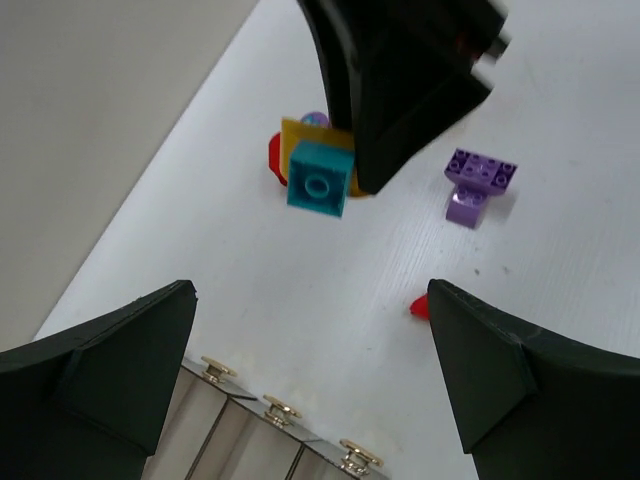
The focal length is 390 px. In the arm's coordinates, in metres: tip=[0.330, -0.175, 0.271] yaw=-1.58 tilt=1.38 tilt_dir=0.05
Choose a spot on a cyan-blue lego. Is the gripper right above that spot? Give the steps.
Cyan-blue lego: pixel (321, 169)
Spot straight below the gripper: (401, 381)
Gap right in the image ≈ 0.001 m
Gap up in the image ≈ 0.068 m
Image right, in the arm's axes = (cos(yaw), sin(yaw)) = (cos(-1.58), sin(-1.58)) = (-0.009, -1.000)
Image up, in the arm's axes = (-sin(yaw), cos(yaw)) = (1.000, -0.009)
Move = gap right × image right + gap up × image up = 0.001 × (-0.009, -1.000) + 0.068 × (1.000, -0.009) = (0.068, -0.002) m
Goal = tip + move = (0.330, -0.175) + (0.068, -0.002) = (0.398, -0.177) m
Distance to move = √(0.068² + (-0.002)²) = 0.068 m
Lined up (within 0.02 m)? 0.068 ≥ 0.02, so no
